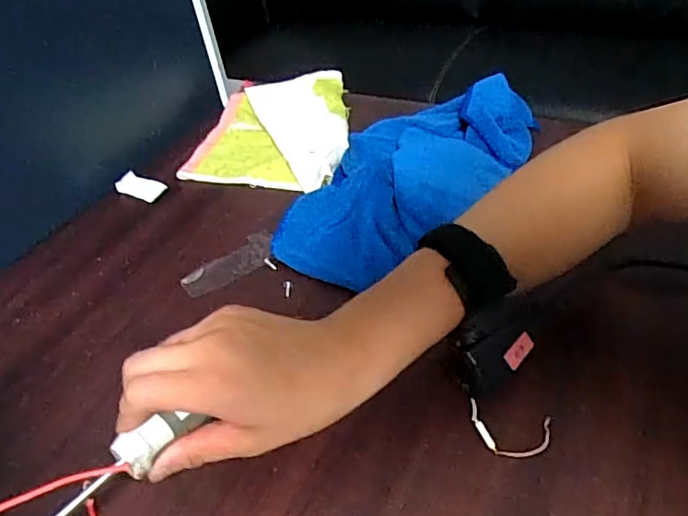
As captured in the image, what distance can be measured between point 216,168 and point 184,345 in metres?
0.353

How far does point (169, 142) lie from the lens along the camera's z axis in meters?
0.705

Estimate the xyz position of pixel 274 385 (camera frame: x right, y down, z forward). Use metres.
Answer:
(-0.035, 0.065, 0.285)

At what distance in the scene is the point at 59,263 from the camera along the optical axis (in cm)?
52.5

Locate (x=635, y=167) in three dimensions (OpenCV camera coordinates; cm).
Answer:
(17.6, -5.5, 33.9)

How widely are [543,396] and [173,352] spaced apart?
0.227 m

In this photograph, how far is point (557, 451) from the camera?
13.03 inches

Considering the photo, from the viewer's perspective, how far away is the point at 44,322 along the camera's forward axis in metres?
0.463

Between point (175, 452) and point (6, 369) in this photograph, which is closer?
point (175, 452)

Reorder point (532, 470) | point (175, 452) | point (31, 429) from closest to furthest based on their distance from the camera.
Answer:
point (175, 452)
point (532, 470)
point (31, 429)

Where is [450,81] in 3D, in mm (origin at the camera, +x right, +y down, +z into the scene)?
(336, -555, 1763)

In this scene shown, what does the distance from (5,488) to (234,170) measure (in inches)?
14.13

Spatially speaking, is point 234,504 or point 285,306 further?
point 285,306

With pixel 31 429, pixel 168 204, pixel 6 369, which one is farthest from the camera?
pixel 168 204

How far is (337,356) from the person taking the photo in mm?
305

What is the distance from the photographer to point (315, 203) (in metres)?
0.508

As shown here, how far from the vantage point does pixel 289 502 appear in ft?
1.062

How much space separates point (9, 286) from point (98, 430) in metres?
0.209

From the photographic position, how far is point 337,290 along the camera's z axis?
449 mm

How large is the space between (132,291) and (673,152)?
413 millimetres

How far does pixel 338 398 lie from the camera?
0.303 metres

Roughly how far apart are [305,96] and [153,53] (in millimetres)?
182

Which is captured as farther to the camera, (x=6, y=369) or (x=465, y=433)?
(x=6, y=369)
